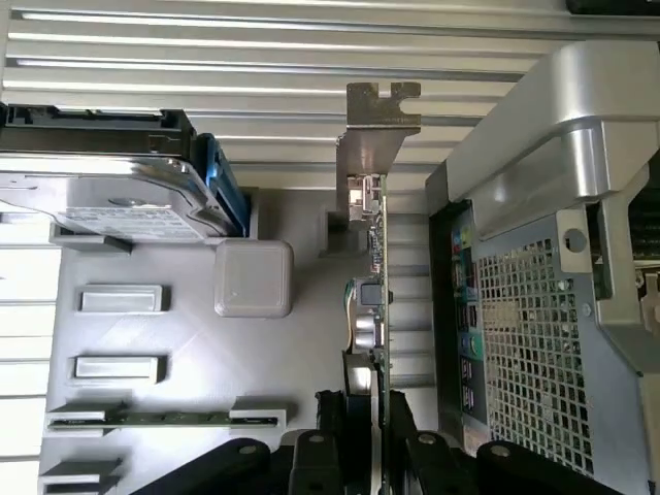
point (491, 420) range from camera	9.1 in
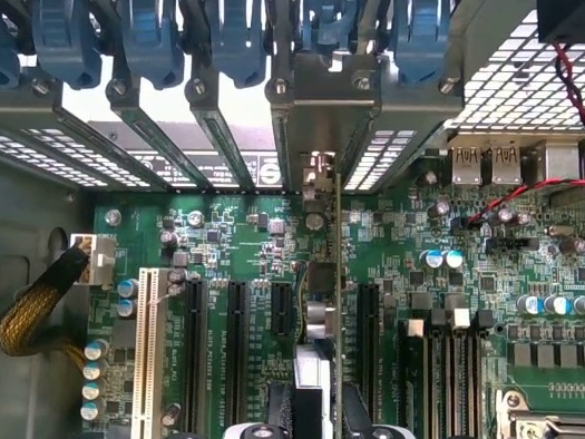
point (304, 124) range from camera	4.8 in
